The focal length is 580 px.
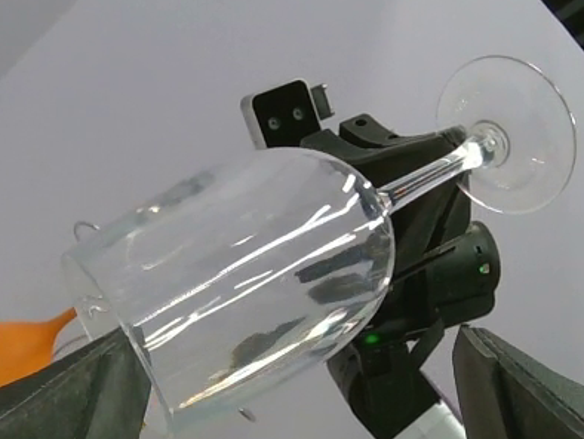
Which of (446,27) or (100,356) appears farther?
(446,27)

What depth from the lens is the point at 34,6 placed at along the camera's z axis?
0.753 meters

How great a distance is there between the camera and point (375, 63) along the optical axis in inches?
30.77

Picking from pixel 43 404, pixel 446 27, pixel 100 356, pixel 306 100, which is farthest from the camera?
pixel 446 27

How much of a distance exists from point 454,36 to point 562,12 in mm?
2102

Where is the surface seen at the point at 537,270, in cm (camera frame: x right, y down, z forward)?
(33.7, 7.0, 77.3)

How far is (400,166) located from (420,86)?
52.3 centimetres

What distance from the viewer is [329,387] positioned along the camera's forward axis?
2.589 ft

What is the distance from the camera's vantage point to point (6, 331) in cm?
46.0

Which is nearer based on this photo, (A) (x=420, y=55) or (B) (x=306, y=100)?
(B) (x=306, y=100)

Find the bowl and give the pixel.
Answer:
[242,267]

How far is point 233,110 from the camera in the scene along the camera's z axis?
795mm

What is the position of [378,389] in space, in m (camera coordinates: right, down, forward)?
(0.061, 0.119, 0.397)

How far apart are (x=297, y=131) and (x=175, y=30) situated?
0.477 meters

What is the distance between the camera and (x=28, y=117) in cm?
80.3

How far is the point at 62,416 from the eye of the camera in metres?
0.099

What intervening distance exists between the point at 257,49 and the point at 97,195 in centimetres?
28.9

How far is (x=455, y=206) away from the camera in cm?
29.7
